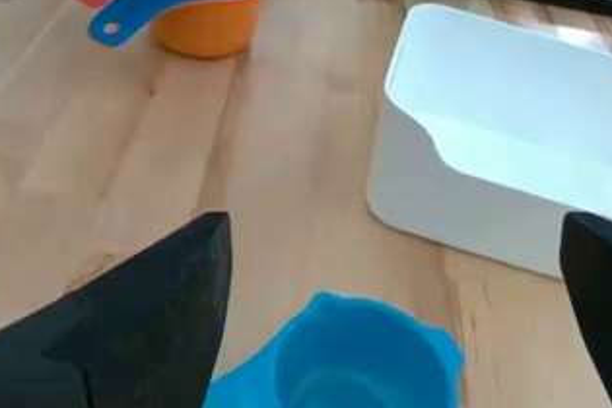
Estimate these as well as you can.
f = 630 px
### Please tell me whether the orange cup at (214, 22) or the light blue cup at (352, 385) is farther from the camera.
orange cup

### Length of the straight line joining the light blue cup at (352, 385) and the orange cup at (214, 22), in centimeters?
26.7

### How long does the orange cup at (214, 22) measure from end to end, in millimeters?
74

